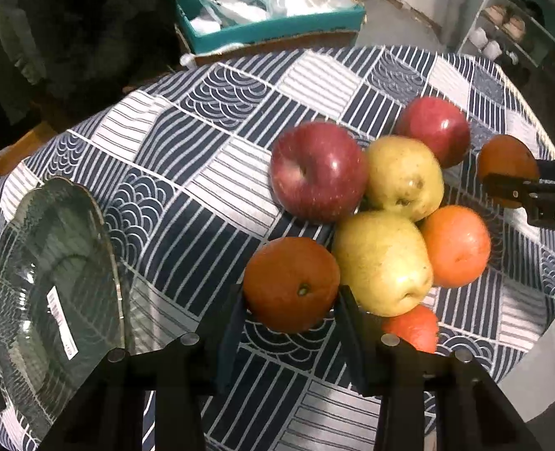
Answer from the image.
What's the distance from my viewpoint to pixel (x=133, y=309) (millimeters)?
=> 163
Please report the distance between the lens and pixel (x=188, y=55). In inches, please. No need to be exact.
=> 14
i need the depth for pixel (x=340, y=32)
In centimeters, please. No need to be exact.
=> 40
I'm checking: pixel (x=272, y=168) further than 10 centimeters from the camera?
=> Yes.
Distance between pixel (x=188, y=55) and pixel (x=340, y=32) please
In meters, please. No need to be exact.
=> 0.30
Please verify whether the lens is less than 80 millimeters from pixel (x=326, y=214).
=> No.
